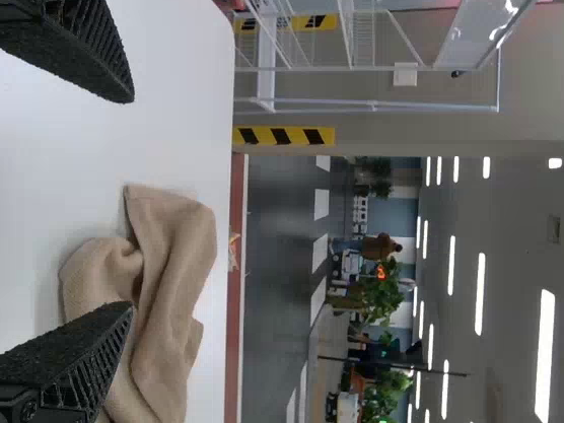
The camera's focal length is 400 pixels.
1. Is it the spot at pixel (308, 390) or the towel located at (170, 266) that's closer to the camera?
towel located at (170, 266)
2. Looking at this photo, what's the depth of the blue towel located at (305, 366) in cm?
Not in frame.
